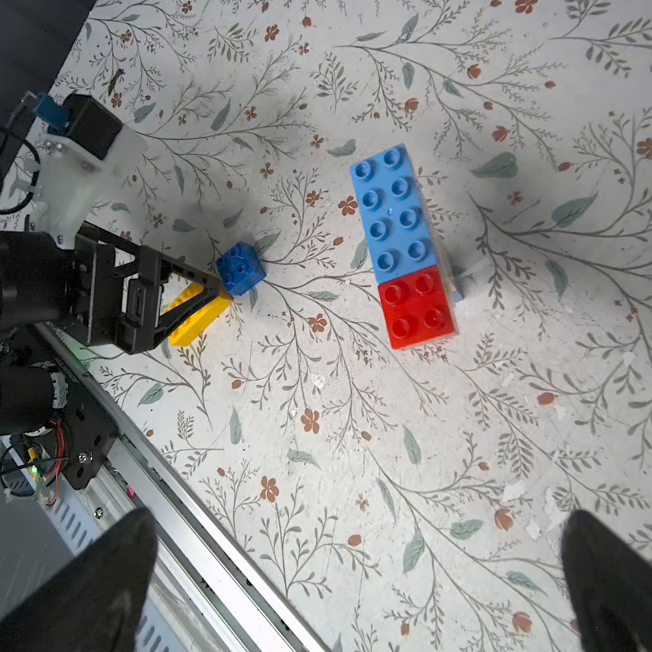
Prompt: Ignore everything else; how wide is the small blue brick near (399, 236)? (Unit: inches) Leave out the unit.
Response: 1.3

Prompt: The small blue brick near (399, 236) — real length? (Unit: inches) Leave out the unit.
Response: 2.4

